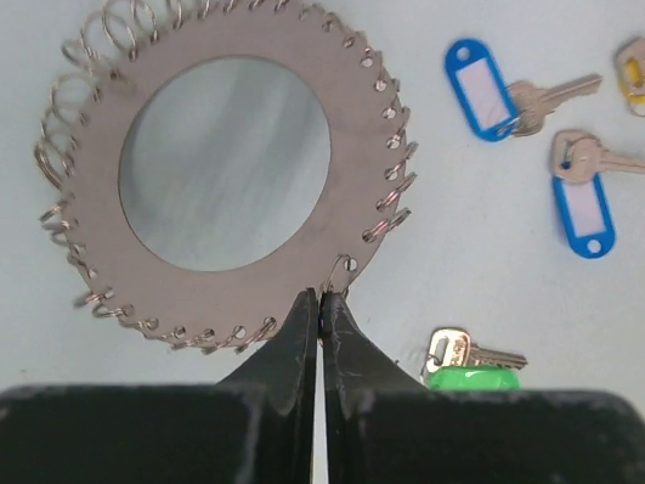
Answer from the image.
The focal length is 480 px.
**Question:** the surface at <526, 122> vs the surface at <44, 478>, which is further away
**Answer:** the surface at <526, 122>

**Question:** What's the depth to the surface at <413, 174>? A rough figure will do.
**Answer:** about 22 cm

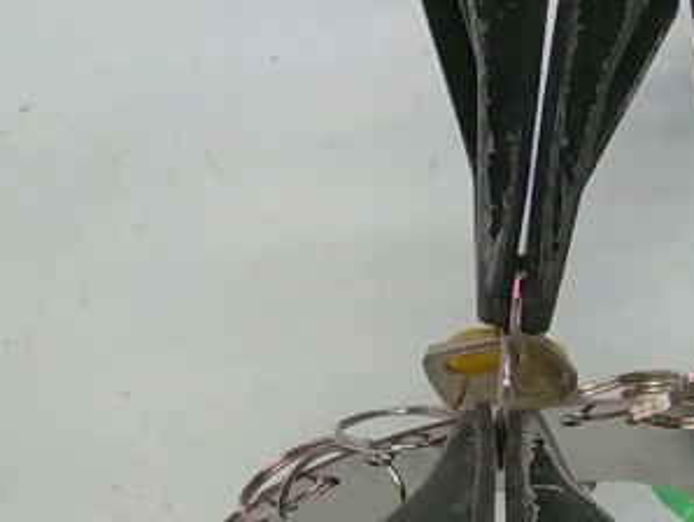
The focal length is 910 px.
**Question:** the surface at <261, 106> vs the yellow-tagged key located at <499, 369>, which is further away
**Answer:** the surface at <261, 106>

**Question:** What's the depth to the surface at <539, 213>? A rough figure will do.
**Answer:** about 14 cm

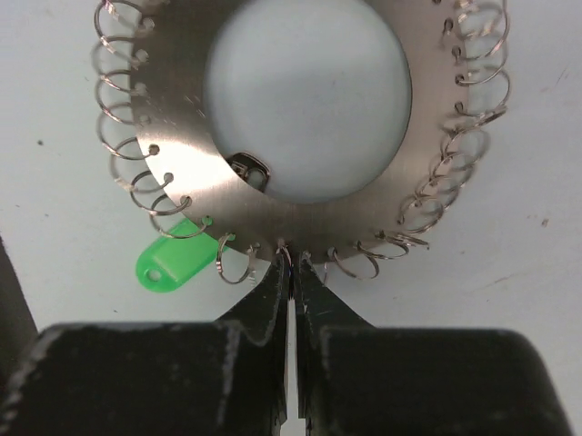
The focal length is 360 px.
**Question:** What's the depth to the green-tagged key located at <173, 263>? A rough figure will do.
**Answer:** about 15 cm

